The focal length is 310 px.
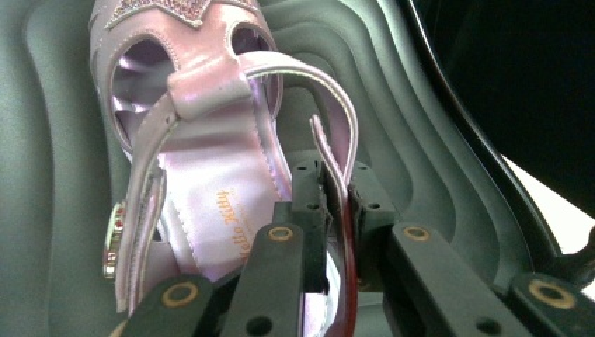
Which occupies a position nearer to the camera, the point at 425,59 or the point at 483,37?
the point at 425,59

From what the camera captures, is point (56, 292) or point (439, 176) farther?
point (439, 176)

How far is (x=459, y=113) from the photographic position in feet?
0.61

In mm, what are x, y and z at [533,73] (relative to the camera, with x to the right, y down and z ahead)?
(708, -285, 905)

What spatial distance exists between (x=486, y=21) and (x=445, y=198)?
3.677 ft

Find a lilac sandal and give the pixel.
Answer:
[211,162]

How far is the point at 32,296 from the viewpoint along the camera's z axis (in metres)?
0.11

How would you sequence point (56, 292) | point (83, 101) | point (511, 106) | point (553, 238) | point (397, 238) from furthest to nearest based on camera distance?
point (511, 106), point (553, 238), point (83, 101), point (56, 292), point (397, 238)

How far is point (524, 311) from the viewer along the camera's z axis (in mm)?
54

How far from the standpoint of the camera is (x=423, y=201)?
0.17 meters

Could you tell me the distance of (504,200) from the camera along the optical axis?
0.572 ft

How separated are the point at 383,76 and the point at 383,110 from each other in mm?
25

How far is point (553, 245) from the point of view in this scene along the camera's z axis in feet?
0.52

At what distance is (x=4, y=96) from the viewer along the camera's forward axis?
122 mm

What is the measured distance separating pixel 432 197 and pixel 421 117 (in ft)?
0.17

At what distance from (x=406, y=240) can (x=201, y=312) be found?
0.04 m

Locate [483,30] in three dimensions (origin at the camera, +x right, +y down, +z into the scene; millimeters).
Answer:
(628, -469, 1022)

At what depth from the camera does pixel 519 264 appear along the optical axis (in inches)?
6.41
